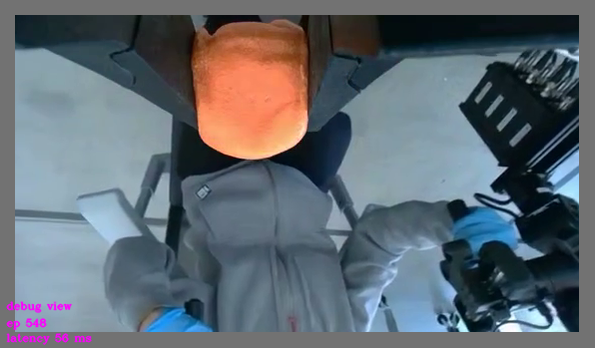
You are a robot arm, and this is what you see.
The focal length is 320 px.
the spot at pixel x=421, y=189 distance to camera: 204.2 centimetres
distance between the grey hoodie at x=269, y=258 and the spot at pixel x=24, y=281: 252.0 centimetres
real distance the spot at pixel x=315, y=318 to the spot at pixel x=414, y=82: 118.8 centimetres
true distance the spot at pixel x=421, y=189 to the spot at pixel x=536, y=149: 154.1 centimetres
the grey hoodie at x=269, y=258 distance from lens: 63.3 centimetres
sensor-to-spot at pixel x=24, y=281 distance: 219.9 centimetres
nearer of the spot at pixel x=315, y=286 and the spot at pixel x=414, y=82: the spot at pixel x=315, y=286
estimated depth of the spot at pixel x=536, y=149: 55.4 centimetres
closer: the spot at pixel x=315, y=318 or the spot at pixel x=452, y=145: the spot at pixel x=315, y=318
